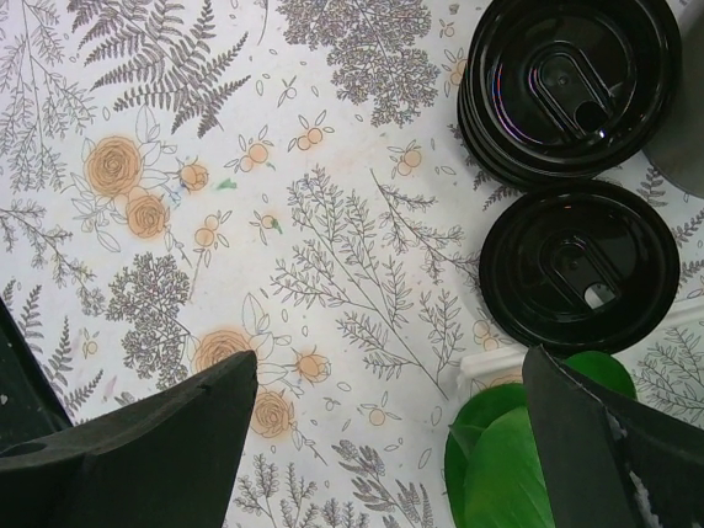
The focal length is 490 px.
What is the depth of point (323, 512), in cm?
27.7
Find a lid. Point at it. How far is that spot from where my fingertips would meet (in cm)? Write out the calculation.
Where the fingertips would meet: pixel (389, 363), depth ≈ 14.9 cm
Lid: pixel (579, 267), depth ≈ 24.5 cm
Ahead = object depth - fingertip depth = 24.5 - 14.9 = 9.6 cm
Right of the fingertips ≈ 9.5 cm
Down from the fingertips ≈ -3.6 cm
Distance = sqrt(ahead^2 + right^2 + down^2) = sqrt(9.6^2 + 9.5^2 + (-3.6)^2) = 14.0 cm
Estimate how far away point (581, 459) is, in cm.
10.4
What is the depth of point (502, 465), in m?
0.200
